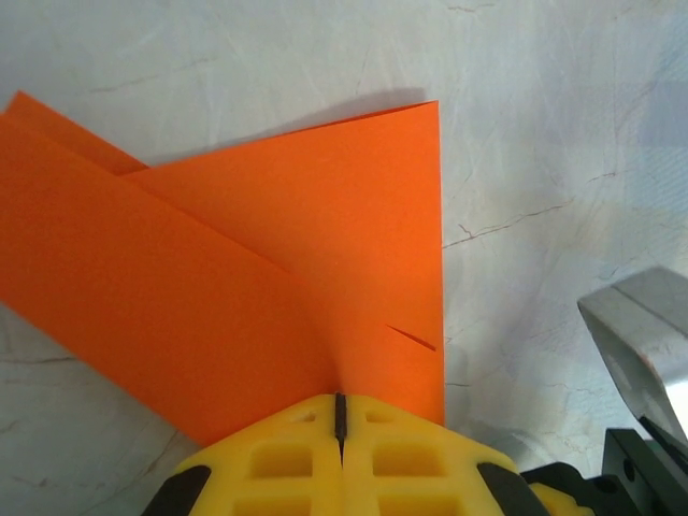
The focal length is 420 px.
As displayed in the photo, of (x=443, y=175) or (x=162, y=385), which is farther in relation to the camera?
(x=443, y=175)

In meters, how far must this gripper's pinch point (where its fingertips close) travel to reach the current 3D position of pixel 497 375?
0.075

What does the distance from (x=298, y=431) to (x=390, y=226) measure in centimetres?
4.4

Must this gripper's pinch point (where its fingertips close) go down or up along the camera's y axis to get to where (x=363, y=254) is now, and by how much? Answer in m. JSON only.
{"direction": "up", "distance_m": 0.036}

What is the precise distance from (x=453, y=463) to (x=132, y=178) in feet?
0.202

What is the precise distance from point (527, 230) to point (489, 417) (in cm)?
6.8

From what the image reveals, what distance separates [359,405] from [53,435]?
0.165 ft

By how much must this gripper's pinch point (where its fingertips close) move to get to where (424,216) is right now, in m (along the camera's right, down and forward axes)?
(0.019, -0.045, 0.003)

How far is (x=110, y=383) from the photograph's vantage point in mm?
62

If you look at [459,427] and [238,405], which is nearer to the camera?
[238,405]

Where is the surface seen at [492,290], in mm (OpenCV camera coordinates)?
(47, 10, 128)

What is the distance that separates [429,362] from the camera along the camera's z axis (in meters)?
0.112

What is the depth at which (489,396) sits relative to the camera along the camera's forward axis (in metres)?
0.145

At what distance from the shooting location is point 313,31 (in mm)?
69

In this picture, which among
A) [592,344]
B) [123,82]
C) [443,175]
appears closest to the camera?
[123,82]

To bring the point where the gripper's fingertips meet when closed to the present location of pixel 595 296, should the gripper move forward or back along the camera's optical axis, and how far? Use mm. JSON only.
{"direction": "forward", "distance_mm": 20}

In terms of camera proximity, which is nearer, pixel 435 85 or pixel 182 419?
pixel 182 419

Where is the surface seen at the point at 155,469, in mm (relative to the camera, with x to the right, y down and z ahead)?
(-31, 35, 70)

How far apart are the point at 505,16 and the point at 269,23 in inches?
2.58

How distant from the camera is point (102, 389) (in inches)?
2.41

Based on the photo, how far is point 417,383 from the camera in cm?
11.1

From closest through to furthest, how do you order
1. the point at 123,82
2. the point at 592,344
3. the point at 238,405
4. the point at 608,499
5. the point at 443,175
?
the point at 123,82 → the point at 238,405 → the point at 443,175 → the point at 608,499 → the point at 592,344

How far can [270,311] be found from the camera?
0.075 m

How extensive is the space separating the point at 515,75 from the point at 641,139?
10.8 cm

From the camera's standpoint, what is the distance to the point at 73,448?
0.199ft

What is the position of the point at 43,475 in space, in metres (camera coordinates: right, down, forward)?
(-0.042, 0.031, 0.059)

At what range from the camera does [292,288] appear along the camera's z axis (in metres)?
0.077
